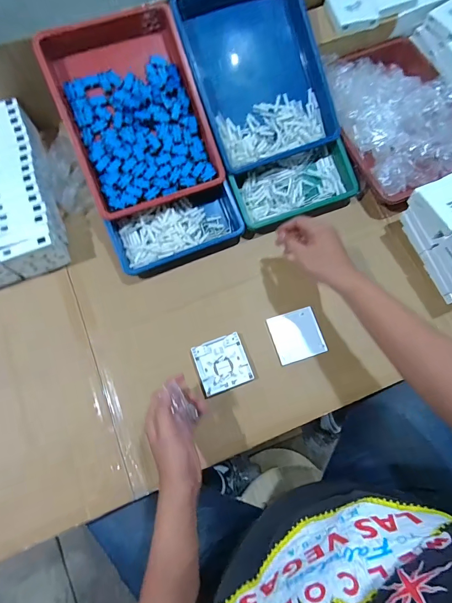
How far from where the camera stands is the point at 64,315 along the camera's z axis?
0.631m

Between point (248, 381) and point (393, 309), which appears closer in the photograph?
point (393, 309)

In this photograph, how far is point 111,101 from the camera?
1.984 ft

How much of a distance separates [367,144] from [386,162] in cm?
5.2

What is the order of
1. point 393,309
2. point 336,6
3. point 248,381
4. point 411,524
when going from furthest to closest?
point 336,6, point 248,381, point 393,309, point 411,524

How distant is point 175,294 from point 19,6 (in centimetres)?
223.6

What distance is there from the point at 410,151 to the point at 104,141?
1.915 feet

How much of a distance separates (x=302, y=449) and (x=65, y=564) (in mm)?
873

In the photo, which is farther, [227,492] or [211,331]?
[227,492]

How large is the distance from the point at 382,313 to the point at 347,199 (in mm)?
310

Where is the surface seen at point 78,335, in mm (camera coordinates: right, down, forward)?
(-264, 60, 618)

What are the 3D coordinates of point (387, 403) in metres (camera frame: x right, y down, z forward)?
(0.272, 0.172, 0.578)

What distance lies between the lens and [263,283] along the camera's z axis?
2.100ft

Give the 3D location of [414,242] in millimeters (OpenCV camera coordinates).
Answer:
(355, -111, 643)

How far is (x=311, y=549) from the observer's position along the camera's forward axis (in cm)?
32.6

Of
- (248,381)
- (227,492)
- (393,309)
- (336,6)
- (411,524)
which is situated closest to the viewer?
(411,524)

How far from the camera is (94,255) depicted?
65.6 centimetres

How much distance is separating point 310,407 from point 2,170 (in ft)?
2.220

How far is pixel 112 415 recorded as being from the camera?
580 millimetres

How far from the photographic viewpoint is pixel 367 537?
0.312 metres

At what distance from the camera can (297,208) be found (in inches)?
26.25

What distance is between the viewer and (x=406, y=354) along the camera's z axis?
0.442 meters
